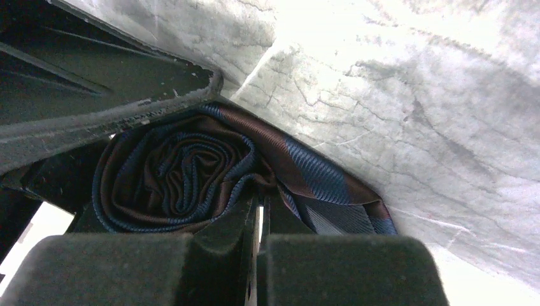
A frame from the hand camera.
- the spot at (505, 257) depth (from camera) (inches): 3.5
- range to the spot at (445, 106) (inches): 2.4
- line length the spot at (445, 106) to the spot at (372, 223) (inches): 2.6
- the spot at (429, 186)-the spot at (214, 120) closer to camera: spot at (429, 186)
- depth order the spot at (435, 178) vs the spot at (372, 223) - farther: spot at (372, 223)
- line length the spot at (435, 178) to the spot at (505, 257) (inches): 1.5
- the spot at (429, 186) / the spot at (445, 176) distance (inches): 0.3
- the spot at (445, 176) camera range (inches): 3.0
